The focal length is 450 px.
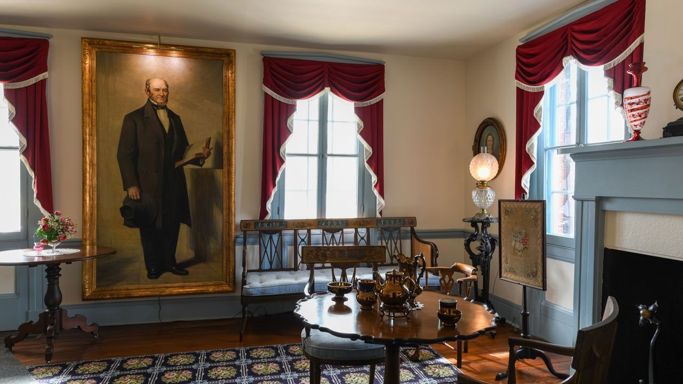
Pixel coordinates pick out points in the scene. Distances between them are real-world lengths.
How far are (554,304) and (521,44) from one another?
8.84 ft

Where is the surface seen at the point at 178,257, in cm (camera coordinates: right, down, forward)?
(-183, 74, 510)

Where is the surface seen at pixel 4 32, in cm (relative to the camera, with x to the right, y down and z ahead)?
(-345, -163, 463)

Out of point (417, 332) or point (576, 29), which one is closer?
point (417, 332)

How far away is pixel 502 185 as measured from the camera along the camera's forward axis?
5109 millimetres

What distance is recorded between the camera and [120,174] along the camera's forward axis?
4.94 metres

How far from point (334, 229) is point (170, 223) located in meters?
1.86

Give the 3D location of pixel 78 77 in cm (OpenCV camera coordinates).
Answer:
(-283, -124, 488)

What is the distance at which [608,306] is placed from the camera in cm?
215

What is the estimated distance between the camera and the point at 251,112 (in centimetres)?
533

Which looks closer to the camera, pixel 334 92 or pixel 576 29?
pixel 576 29

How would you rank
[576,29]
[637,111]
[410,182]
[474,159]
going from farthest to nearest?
1. [410,182]
2. [474,159]
3. [576,29]
4. [637,111]

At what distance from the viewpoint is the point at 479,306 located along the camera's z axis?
2.92 meters

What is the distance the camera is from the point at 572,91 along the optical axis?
424 cm

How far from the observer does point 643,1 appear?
3.39 metres

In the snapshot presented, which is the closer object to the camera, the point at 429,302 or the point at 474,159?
the point at 429,302

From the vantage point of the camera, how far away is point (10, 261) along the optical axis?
3.80 m

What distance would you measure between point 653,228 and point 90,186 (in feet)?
16.6

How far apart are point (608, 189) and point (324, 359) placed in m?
2.22

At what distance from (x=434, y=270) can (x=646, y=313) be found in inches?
98.4

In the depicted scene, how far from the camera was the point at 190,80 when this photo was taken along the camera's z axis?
201 inches

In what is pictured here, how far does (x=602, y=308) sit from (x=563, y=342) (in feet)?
4.00

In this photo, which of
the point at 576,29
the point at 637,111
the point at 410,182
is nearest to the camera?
the point at 637,111
